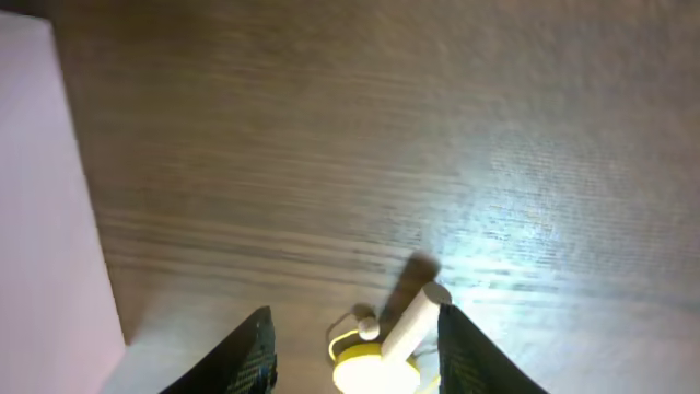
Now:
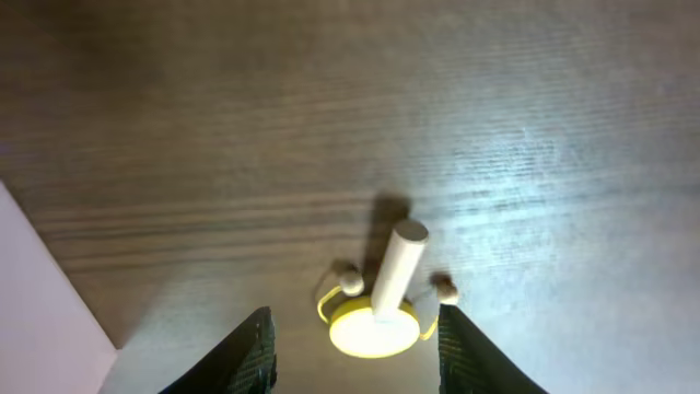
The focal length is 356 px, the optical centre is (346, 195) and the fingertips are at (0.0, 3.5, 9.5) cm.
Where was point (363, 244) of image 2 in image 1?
[387, 296]
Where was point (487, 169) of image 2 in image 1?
[513, 251]
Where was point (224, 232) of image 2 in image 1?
[266, 259]
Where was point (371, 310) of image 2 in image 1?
[380, 357]
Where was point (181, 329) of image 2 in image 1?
[193, 339]
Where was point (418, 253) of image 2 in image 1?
[438, 315]
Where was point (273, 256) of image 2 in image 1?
[304, 289]
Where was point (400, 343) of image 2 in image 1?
[398, 392]
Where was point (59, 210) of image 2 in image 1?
[125, 210]
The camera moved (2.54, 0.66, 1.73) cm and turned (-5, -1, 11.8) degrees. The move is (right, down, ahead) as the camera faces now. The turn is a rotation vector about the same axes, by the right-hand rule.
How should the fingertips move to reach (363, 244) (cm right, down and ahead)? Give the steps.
In image 1: (387, 296)
Lens distortion: small
Without the rotation = (387, 296) rotated by (5, 1, -11.8) degrees = (409, 253)
Shift in x = 409 − 363 = 46 px
Pixels from centre = 409 − 346 = 63 px
Depth = (focal length × move right − pixels from centre × move ahead) / shift = (356 × 2.54 − 63 × 1.73) / 46 = (904.24 − 108.99) / 46 = 795.25 / 46 = 17.3 cm
Right of the camera = (x − centre x) × depth / focal length = (363 − 346) × 17.3 / 356 = 0.8 cm
Down from the camera = (y − centre y) × depth / focal length = (244 − 195) × 17.3 / 356 = 2.4 cm
Offset = (right, down, depth) − fingertips = (0.8, 2.4, 17.3) − (0.0, 3.5, 9.5) = (0.8, -1.1, 7.8) cm
If I closed now, would that point be between the fingertips? no
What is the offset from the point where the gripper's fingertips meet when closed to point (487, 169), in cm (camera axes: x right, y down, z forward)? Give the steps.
In image 1: (513, 251)
Lens distortion: small
Without the rotation = (513, 251) rotated by (5, 1, -11.8) degrees = (524, 184)
Shift in x = 524 − 487 = 37 px
Pixels from centre = 524 − 346 = 178 px
Depth = (focal length × move right − pixels from centre × move ahead) / shift = (356 × 2.54 − 178 × 1.73) / 37 = (904.24 − 307.94) / 37 = 596.3 / 37 = 16.1 cm
Right of the camera = (x − centre x) × depth / focal length = (487 − 346) × 16.1 / 356 = 6.4 cm
Down from the camera = (y − centre y) × depth / focal length = (169 − 195) × 16.1 / 356 = -1.2 cm
Offset = (right, down, depth) − fingertips = (6.4, -1.2, 16.1) − (0.0, 3.5, 9.5) = (6.4, -4.7, 6.6) cm
If I closed now, would that point be between the fingertips? no
